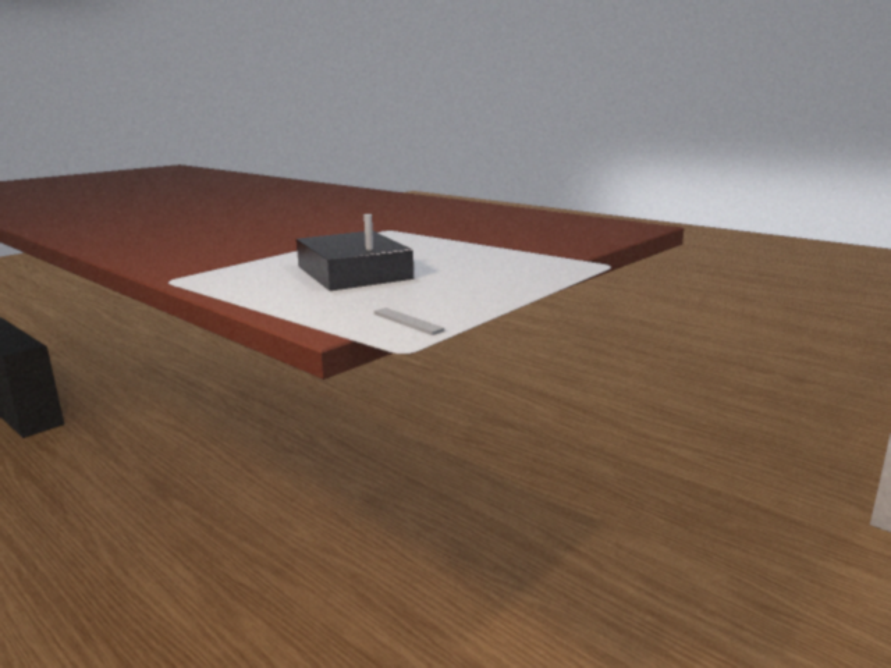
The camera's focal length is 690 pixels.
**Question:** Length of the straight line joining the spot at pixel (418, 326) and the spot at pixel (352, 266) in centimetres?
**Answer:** 17

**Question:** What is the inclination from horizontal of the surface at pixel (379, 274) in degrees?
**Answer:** 90

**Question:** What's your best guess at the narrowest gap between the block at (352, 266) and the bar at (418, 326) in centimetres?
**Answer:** 10

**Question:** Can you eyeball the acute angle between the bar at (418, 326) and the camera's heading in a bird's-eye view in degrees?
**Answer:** 42

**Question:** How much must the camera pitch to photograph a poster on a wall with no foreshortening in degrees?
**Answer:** 20

